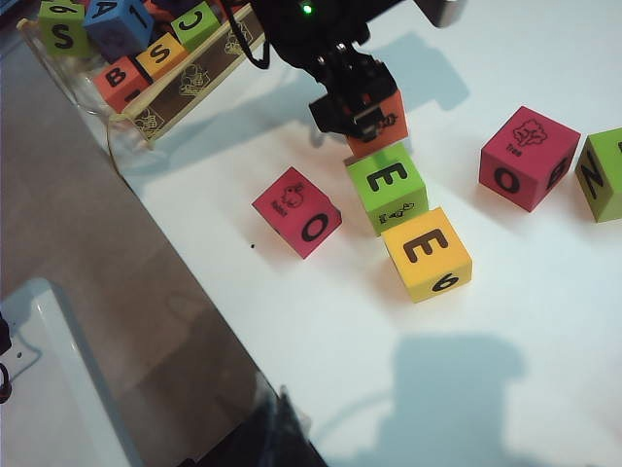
[request] Is it wrong to say that the red block seen at x=528, y=156 sits left of the lime-green block seen at x=390, y=185 from the camera's point of view?
[reply] Yes.
[request] If this photo were rotated 90 degrees clockwise, would the lime-green block seen at x=390, y=185 end up below or above the red block seen at x=528, y=156?
[reply] Above.
[request] Which vertical edge of the picture, right or left, is furthest from the yellow cube seen at x=432, y=262?
[reply] Left.
[request] Moving the yellow cube seen at x=432, y=262 away from the photo's centre by pulling: which side is the puller on, right or left?
[reply] Right.
